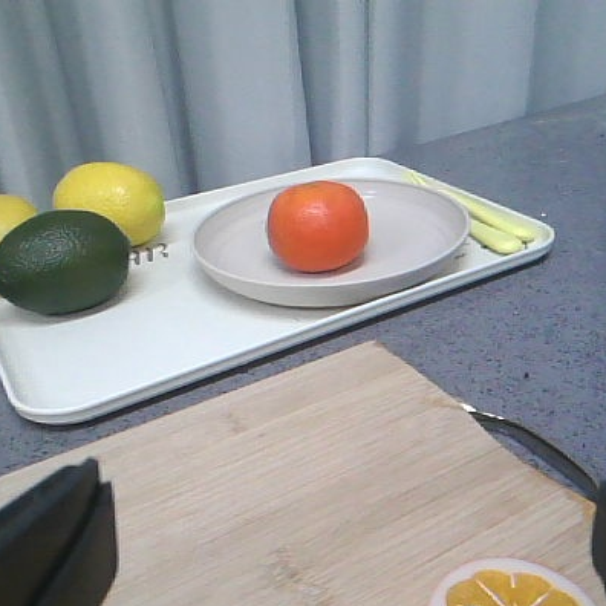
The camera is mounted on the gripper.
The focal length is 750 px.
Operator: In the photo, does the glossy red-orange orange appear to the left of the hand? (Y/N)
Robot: Y
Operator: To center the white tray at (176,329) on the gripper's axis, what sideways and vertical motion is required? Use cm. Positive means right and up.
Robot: -10.4, -8.8
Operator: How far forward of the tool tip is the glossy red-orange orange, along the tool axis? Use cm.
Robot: 38.2
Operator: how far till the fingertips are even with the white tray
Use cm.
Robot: 34.3
